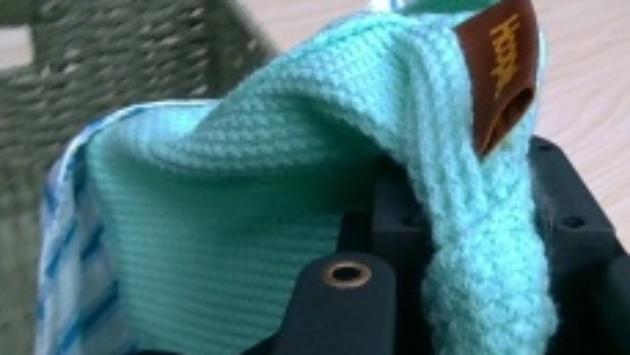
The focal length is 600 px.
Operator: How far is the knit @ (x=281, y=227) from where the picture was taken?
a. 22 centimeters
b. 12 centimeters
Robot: b
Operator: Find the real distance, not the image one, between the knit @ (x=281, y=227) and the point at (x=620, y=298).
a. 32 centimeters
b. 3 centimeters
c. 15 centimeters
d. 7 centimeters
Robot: d
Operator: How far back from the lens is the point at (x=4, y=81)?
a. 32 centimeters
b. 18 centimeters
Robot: a
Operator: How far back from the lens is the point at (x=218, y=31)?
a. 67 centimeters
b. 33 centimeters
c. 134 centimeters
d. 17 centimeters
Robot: b
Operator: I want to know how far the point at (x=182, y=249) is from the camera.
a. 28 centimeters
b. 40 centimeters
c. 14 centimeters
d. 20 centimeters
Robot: c
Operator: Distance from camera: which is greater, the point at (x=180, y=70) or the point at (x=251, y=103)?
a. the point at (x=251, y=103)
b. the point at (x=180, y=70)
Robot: b
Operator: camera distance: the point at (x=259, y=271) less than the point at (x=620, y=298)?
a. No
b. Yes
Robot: a
